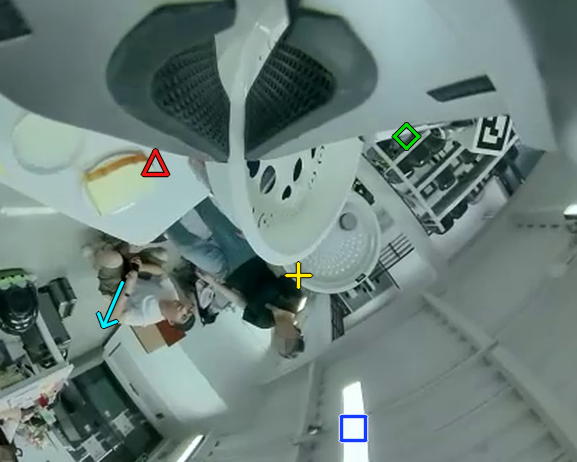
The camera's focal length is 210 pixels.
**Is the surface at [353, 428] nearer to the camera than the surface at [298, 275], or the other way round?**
The surface at [298, 275]

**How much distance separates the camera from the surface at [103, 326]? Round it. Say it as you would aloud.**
Two hundred thirty-seven centimetres

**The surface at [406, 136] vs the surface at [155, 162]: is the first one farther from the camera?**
Yep

